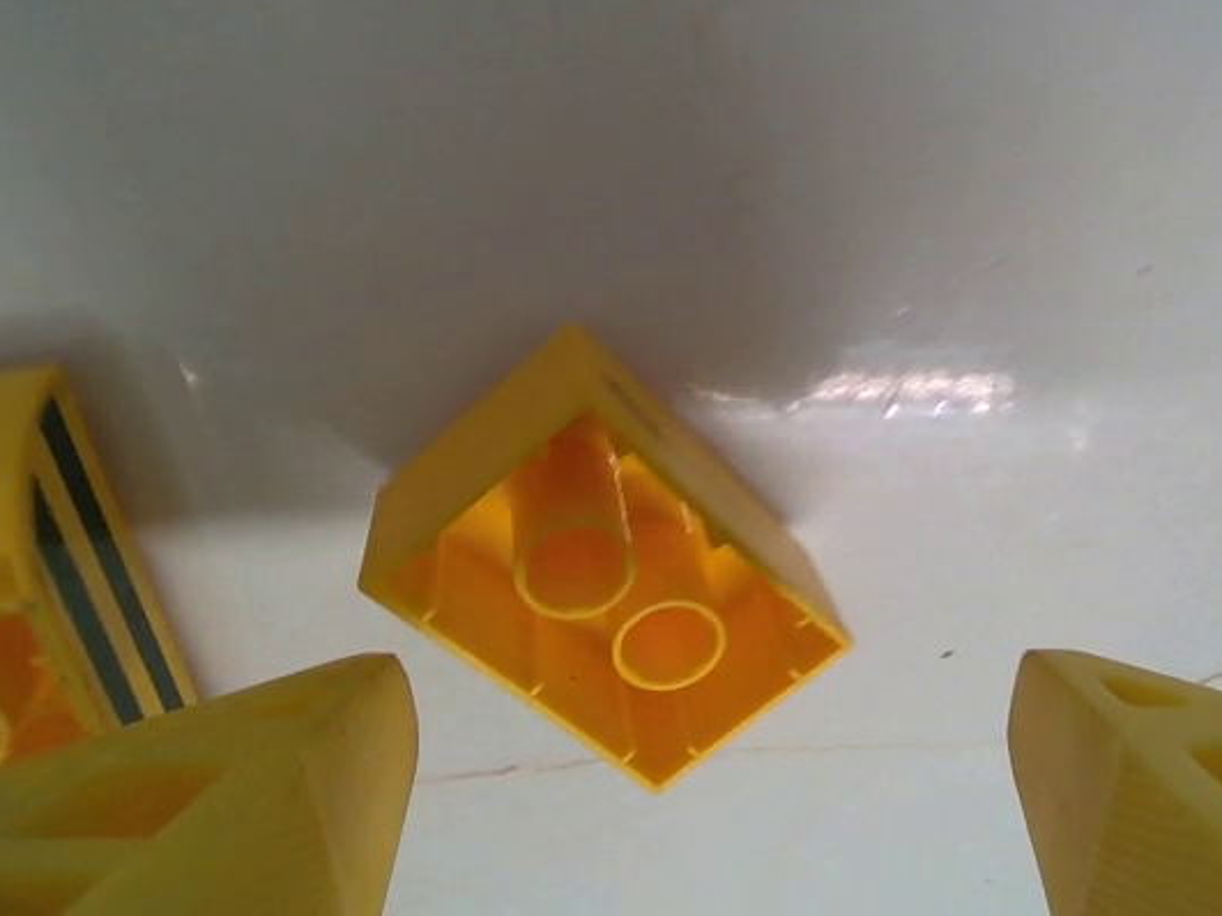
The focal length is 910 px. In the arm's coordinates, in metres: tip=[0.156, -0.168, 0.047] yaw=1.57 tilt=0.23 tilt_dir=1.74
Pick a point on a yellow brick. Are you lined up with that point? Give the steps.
Yellow brick: at (604, 571)
Going straight down, the gripper lands at: (688, 630)
Offset right in the picture ~ -0.010 m
Offset up in the picture ~ 0.011 m
Picture right, in the arm's axes = (cos(yaw), sin(yaw)) = (cos(1.57), sin(1.57)) = (0.001, 1.000)
Picture up, in the arm's axes = (-sin(yaw), cos(yaw)) = (-1.000, 0.001)
Move = offset right * picture right + offset up * picture up = -0.010 * (0.001, 1.000) + 0.011 * (-1.000, 0.001) = (-0.011, -0.010) m
New position = tip + move = (0.156, -0.168) + (-0.011, -0.010) = (0.145, -0.178) m
Length of the move = sqrt((-0.011)**2 + (-0.010)**2) = 0.015 m
Lined up (within 0.02 m)? 0.015 < 0.02, so yes
